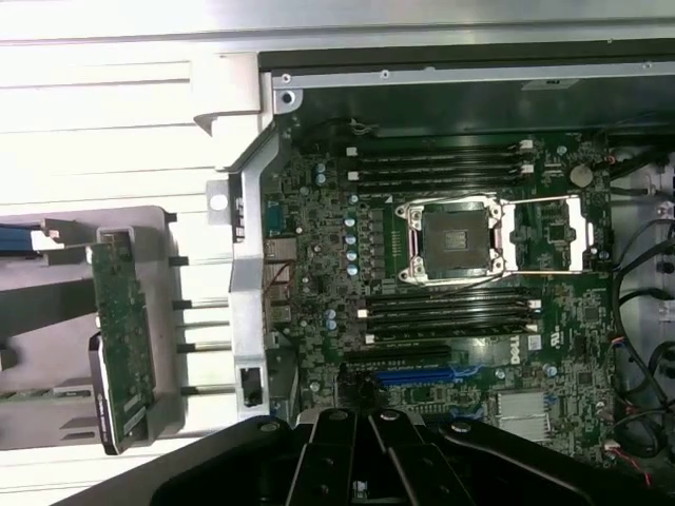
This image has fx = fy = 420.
> what is distance of the gpu located at (124, 320) to the camera
In m, please. Digits only.
0.319
> Which is the closer of the two, point (351, 99) or the green motherboard located at (443, 316)?
point (351, 99)
> quick q: the bare square CPU socket located at (451, 239) under 0.2m from the cam?
No.
> How far is point (39, 489) from me, looking through this camera (m)? Digits only.
0.376
> how far away is the green motherboard located at (443, 316) from the bare square CPU socket located at (451, 239)
In m, please. Digits only.
0.067
> Is point (44, 268) less than 0.27m away from where the picture was taken?
No.
